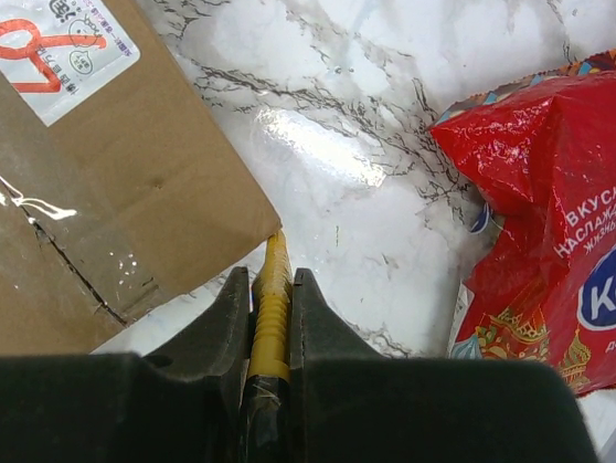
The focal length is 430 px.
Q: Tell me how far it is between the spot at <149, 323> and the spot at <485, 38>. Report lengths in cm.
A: The distance is about 27.3 cm.
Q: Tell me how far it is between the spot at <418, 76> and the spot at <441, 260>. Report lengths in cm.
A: The distance is about 12.0 cm.
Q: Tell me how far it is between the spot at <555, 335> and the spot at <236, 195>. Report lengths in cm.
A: The distance is about 20.3 cm.
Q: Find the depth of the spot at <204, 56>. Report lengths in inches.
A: 9.4 in or so.
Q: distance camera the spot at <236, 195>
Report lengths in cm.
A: Depth: 16.6 cm.
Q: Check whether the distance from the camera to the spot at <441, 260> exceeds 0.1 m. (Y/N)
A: Y.
